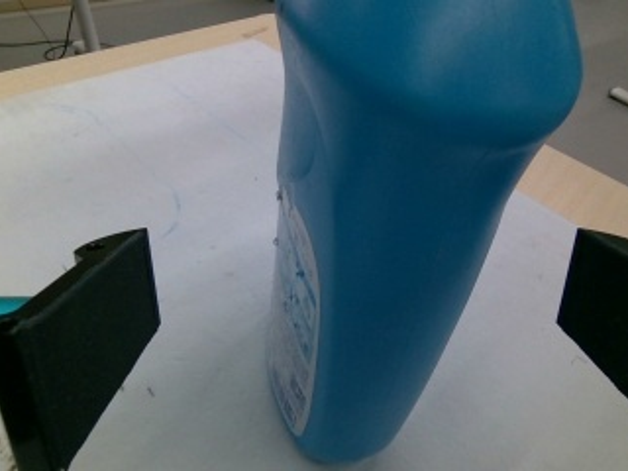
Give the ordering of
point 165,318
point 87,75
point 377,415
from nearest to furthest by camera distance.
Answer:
1. point 377,415
2. point 165,318
3. point 87,75

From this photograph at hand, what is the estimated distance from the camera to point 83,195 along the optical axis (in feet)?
0.863

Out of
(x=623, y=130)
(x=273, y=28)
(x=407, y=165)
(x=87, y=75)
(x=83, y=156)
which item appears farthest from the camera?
(x=623, y=130)

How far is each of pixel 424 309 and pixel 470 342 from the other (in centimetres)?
13.4

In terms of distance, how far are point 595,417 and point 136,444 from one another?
0.202 meters

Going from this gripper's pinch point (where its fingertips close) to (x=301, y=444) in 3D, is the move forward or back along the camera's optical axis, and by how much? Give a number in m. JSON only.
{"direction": "forward", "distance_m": 0.051}

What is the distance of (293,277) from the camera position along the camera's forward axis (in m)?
0.122

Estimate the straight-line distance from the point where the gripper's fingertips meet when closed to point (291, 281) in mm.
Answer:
23

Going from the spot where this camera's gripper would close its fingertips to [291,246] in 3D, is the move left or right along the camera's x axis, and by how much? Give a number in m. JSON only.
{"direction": "left", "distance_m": 0.017}

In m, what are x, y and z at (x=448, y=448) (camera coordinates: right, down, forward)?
(0.057, 0.090, 0.178)

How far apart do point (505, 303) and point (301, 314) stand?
0.519 ft

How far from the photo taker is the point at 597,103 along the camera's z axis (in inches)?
79.72

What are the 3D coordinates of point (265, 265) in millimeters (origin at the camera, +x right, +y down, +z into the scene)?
(-27, 17, 237)

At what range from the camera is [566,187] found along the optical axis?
0.347 meters

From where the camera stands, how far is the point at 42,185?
265 millimetres

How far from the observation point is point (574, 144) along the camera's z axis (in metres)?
1.732

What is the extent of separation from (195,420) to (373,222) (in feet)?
0.449

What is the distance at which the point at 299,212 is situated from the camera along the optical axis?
10.3 cm

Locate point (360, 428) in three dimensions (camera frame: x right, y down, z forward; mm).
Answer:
(15, 65, 142)

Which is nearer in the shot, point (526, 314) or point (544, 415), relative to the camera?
point (544, 415)

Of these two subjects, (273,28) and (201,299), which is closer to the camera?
(201,299)

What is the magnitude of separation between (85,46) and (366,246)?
6.109ft

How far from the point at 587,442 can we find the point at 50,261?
27.5cm

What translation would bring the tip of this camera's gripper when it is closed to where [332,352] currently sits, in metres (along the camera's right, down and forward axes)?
(-0.006, 0.024, 0.002)

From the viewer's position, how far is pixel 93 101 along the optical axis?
1.108 ft

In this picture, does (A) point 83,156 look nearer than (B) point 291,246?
No

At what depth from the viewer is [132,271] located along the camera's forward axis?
86mm
